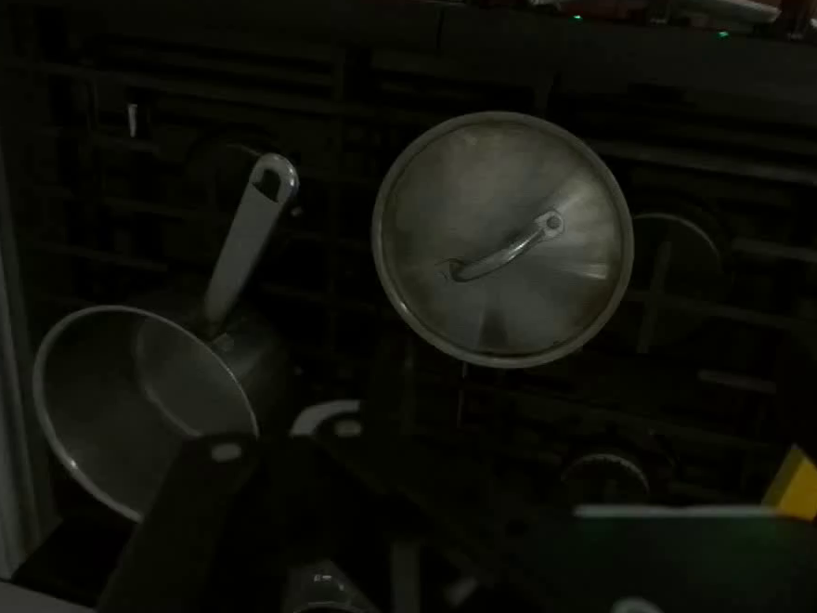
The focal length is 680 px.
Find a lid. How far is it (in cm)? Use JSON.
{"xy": [486, 210], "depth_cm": 49.7}
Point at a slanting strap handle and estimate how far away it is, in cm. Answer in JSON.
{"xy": [508, 255], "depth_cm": 46.9}
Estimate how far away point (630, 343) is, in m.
0.524
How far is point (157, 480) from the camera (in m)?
0.584
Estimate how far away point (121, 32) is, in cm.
54.2
